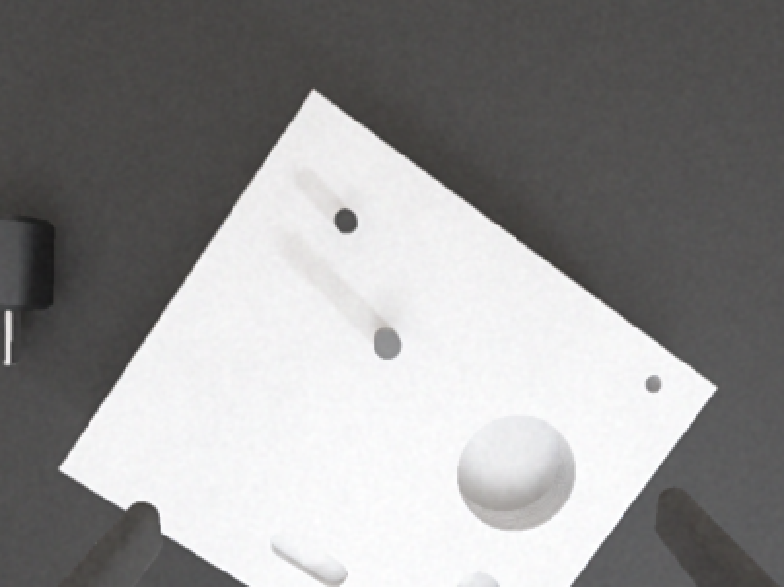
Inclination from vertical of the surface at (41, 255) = 0 deg
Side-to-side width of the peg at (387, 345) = 0.8cm
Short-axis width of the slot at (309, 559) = 1.0cm
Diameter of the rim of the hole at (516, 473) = 4.0cm
